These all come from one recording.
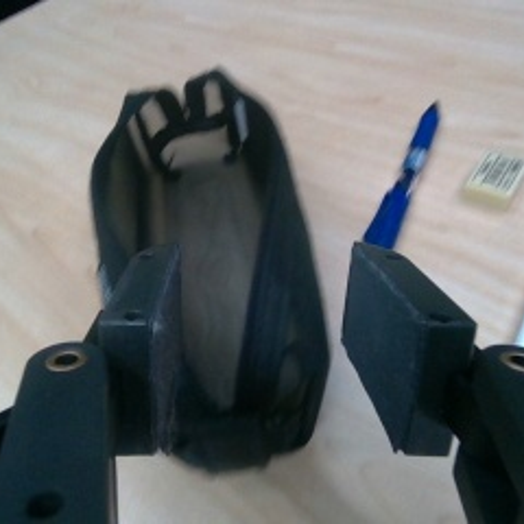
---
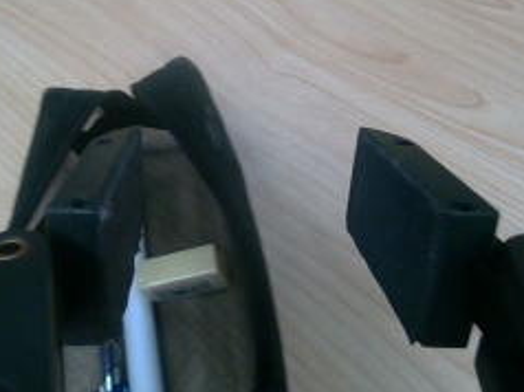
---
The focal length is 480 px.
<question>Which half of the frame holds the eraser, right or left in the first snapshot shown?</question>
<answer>right</answer>
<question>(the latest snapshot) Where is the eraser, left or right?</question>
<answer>left</answer>
